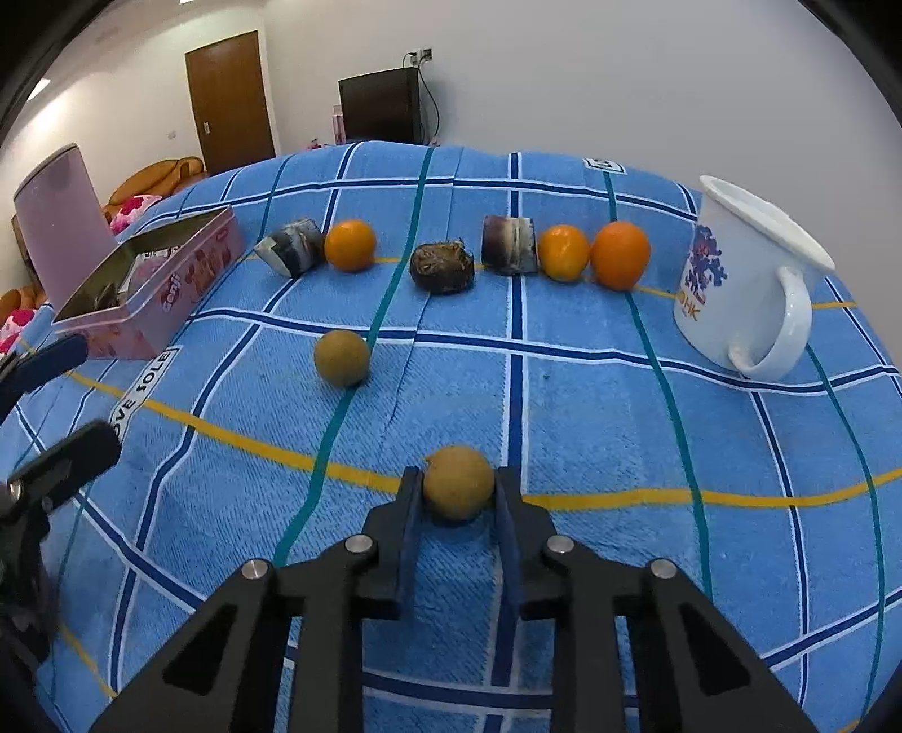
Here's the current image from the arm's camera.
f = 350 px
Comparing the dark wrinkled fruit @ <441, 267> with the small tan round fruit @ <458, 497>, which is smaller in real life?
(1) the dark wrinkled fruit
(2) the small tan round fruit
2
Would you say the small tan round fruit @ <458, 497> is closer to the viewer than the dark wrinkled fruit @ <441, 267>, or farther from the viewer?
(1) farther
(2) closer
2
With the dark wrinkled fruit @ <441, 267> as the fixed target, is the small tan round fruit @ <458, 497> moved down or up in the image?
(1) up
(2) down
1
